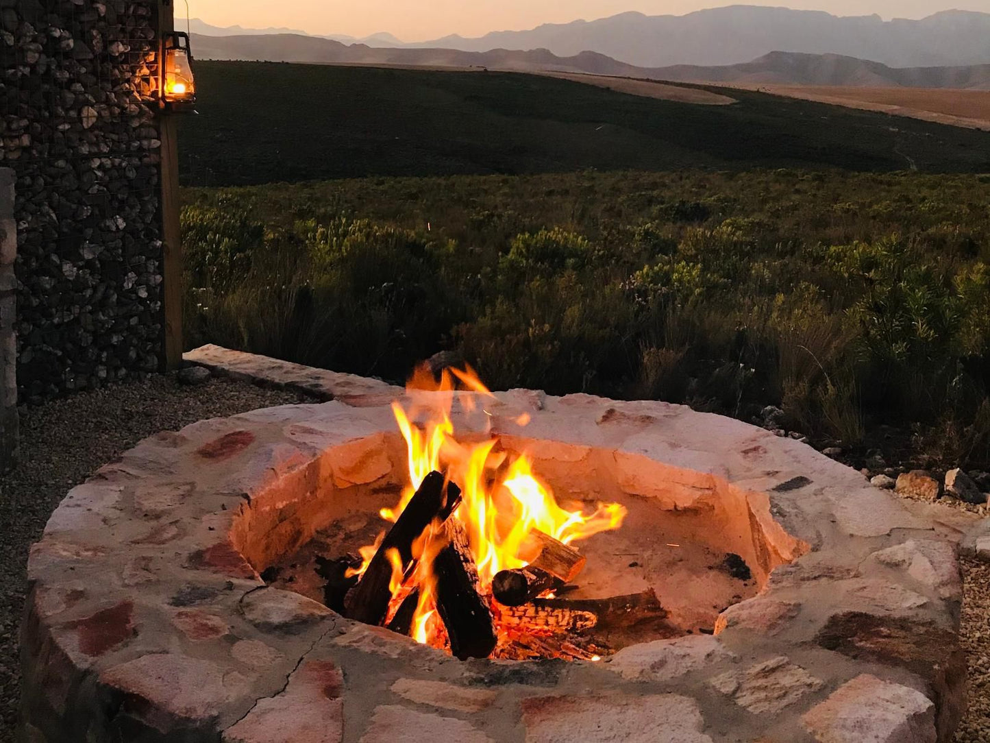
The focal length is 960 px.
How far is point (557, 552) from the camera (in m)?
3.361
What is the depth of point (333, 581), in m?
3.252
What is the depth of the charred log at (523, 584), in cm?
320.5
